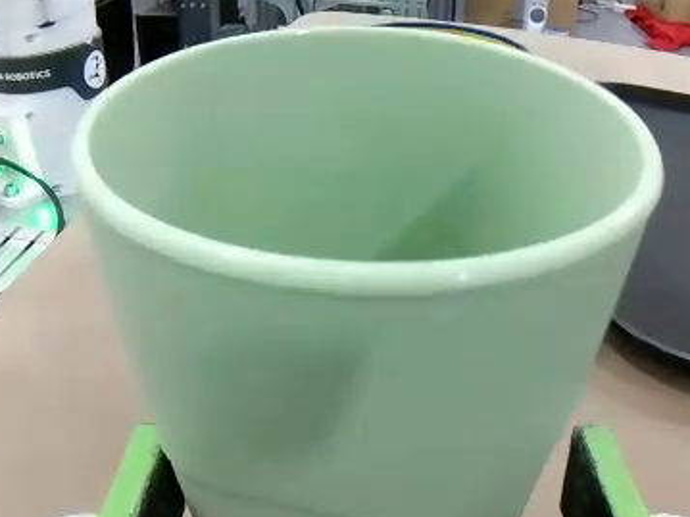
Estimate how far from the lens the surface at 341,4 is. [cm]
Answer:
The depth is 154.2 centimetres.
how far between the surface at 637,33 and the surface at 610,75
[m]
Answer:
Around 3.733 metres, point to point.
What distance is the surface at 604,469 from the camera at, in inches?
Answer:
The surface at 604,469 sits about 4.4 inches away.
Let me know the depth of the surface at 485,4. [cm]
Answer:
Roughly 309.8 centimetres from the viewpoint.
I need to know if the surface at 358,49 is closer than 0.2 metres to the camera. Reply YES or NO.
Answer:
YES
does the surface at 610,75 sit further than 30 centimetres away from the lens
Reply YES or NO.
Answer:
YES
